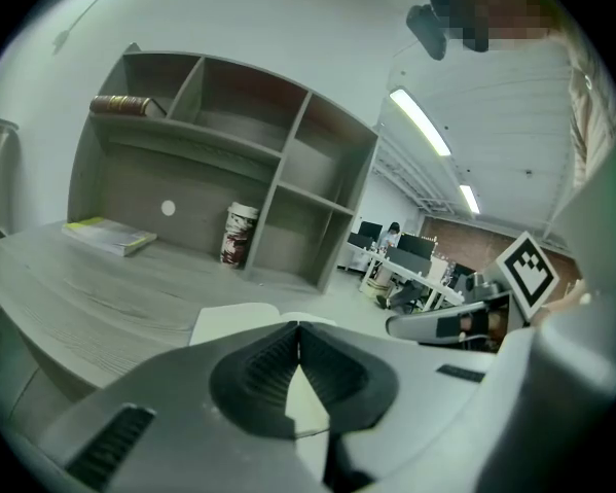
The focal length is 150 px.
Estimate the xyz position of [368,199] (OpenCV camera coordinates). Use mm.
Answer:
(1597, -1237, 3852)

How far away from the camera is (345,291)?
8.667 feet

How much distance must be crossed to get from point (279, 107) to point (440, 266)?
2.379 m

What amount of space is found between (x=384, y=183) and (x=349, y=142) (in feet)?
13.507

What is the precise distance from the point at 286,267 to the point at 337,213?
0.889ft

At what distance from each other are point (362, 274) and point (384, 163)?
290.7cm

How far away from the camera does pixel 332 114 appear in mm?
385

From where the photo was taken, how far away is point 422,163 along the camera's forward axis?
2740 millimetres

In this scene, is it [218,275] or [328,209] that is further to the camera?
[328,209]

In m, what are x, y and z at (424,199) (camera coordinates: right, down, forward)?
(3.476, -1.398, 3.956)

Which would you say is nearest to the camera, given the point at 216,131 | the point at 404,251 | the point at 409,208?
the point at 216,131

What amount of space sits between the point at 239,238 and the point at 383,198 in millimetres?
4425

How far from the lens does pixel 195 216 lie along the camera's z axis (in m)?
0.420

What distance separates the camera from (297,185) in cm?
50.5

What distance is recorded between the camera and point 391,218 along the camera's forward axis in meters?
4.211

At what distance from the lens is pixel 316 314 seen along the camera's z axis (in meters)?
0.365

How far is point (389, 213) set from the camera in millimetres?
4146

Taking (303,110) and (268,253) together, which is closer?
(303,110)

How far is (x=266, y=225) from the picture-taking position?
1.674 ft

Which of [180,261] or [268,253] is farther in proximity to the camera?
[268,253]

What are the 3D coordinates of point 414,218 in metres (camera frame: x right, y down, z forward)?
(3.514, -0.902, 4.533)

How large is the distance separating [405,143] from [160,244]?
3694 millimetres

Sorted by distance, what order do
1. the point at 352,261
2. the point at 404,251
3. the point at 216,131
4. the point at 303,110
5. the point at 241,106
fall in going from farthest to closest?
the point at 352,261 → the point at 404,251 → the point at 241,106 → the point at 303,110 → the point at 216,131
